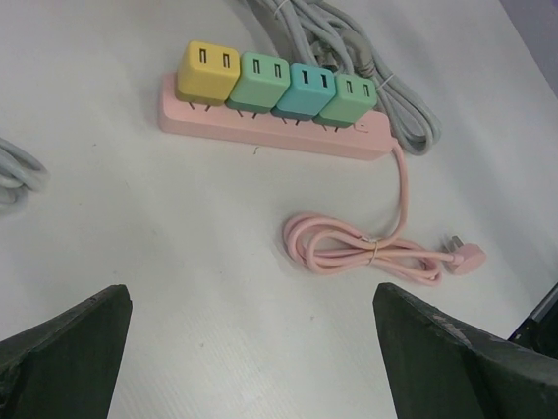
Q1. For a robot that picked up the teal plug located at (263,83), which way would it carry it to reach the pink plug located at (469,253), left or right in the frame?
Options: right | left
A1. right

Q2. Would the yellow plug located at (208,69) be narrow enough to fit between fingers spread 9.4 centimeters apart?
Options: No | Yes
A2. Yes

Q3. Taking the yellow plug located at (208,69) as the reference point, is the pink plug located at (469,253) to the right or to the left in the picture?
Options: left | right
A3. right

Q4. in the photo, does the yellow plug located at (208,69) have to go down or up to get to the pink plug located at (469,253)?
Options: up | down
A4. down

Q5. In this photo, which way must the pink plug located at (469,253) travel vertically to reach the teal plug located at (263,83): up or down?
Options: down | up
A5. up

